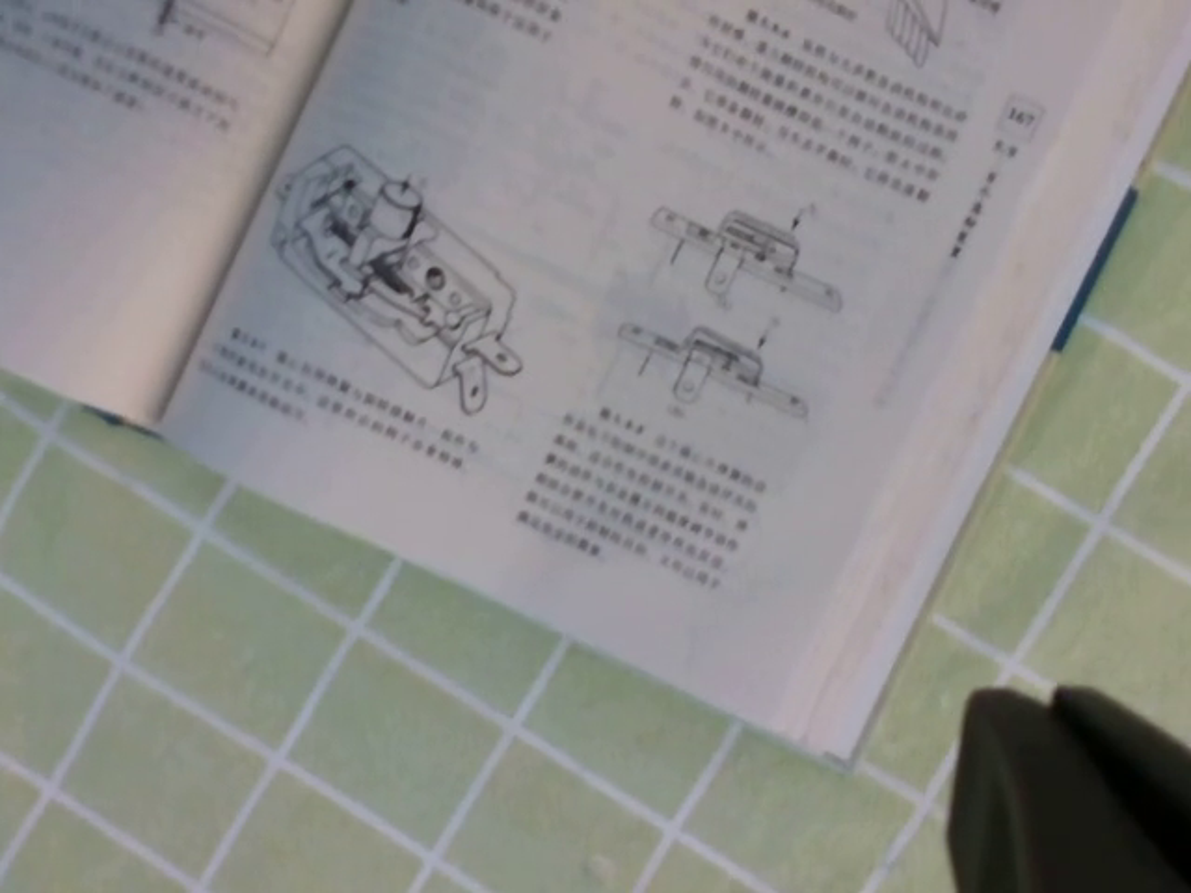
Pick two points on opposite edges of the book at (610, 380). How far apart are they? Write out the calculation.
True size ≈ 24.5 cm
Opposite edges: (36, 380), (1033, 380)
Size in pixels = 1033 − 36 = 997 px
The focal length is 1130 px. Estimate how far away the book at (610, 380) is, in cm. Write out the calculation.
Distance from the camera = focal length × true size ÷ size in pixels = 1130 × 24.5 ÷ 997 = 27.8 cm
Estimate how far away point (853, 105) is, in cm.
27.4
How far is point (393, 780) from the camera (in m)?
0.297
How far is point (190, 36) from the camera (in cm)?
27.5
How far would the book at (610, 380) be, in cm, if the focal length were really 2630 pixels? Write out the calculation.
Distance from the camera = focal length × true size ÷ size in pixels = 2630 × 24.5 ÷ 997 = 64.6 cm
